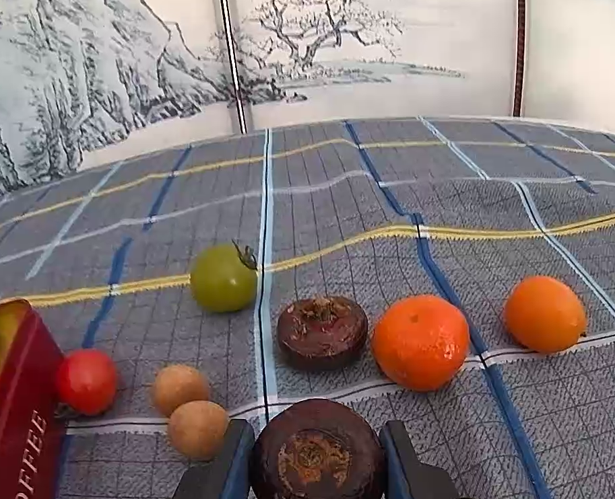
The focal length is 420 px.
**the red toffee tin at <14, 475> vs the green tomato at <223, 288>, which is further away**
green tomato

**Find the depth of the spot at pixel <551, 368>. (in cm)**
16.7

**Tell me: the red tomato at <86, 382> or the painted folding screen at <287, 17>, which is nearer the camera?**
red tomato

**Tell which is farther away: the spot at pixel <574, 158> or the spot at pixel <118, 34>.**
spot at pixel <118, 34>

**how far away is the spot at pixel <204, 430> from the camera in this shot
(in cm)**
14.1

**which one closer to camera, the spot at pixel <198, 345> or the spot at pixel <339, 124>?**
spot at pixel <198, 345>

